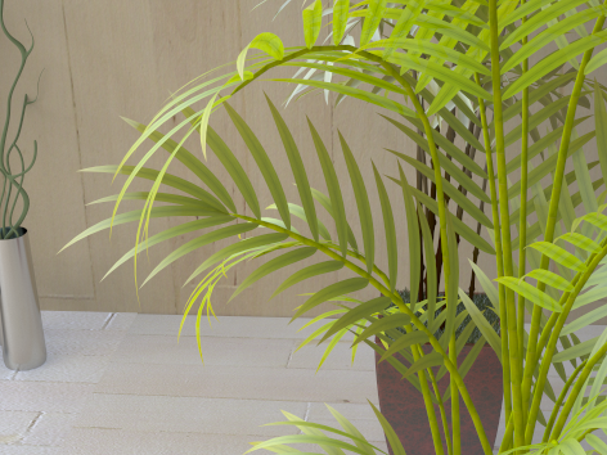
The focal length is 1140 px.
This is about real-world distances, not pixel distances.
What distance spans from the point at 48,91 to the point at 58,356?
562mm

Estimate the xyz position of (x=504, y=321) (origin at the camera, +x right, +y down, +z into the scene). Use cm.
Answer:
(22, 10, 125)

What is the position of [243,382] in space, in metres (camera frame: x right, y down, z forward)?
(-0.12, 0.30, 2.23)

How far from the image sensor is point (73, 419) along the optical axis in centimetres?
211

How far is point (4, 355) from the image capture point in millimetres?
2303

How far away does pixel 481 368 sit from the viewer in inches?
70.3

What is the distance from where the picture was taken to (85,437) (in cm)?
205

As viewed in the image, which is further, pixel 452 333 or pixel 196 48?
pixel 196 48

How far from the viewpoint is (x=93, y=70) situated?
2.35 m

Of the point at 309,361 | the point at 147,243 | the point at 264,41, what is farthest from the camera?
the point at 309,361

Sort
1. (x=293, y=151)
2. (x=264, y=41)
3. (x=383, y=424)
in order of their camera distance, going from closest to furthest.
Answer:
(x=264, y=41) < (x=293, y=151) < (x=383, y=424)

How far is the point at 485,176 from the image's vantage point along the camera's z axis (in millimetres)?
1258

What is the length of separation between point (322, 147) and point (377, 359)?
2.49ft

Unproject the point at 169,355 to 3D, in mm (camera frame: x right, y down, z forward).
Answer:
(-279, 266, 2350)

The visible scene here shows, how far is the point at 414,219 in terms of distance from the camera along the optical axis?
3.69ft

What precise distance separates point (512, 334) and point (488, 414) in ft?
2.43

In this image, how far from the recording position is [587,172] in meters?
1.24

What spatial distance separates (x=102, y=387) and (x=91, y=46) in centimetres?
70

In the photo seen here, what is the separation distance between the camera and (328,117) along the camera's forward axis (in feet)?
7.66

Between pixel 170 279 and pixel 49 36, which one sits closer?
pixel 49 36

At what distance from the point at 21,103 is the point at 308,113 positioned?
2.02 ft

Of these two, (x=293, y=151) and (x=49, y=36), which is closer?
(x=293, y=151)

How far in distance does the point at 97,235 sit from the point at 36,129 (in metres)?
0.27
